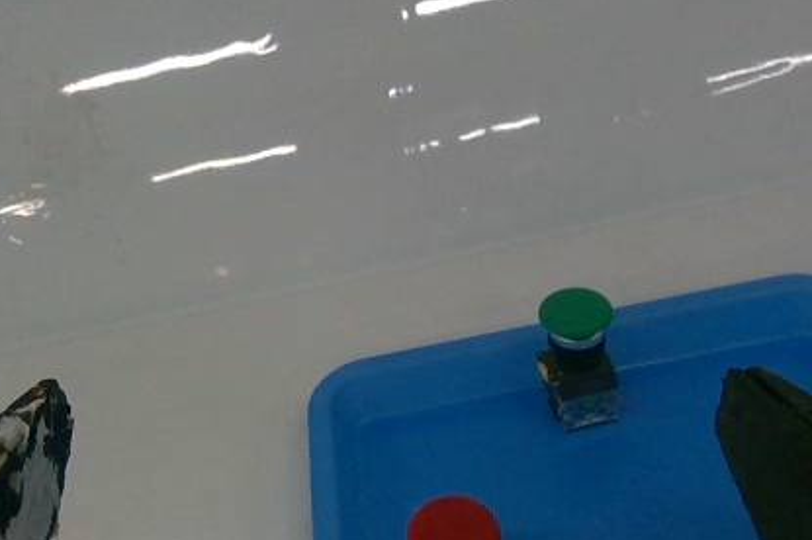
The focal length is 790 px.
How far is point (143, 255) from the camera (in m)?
0.64
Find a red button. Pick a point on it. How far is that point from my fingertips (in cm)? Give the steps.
Where the fingertips would meet: pixel (394, 397), depth: about 10.0 cm
Red button: pixel (454, 531), depth: about 31.8 cm
Forward = object depth - fingertip depth = 31.8 - 10.0 = 21.8 cm
Right of the fingertips: about 4.3 cm
Down from the fingertips: about 10.4 cm
Distance = sqrt(forward^2 + right^2 + down^2) = sqrt(21.8^2 + 4.3^2 + 10.4^2) = 24.5 cm
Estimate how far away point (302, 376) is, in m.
0.54
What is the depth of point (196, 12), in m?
0.61
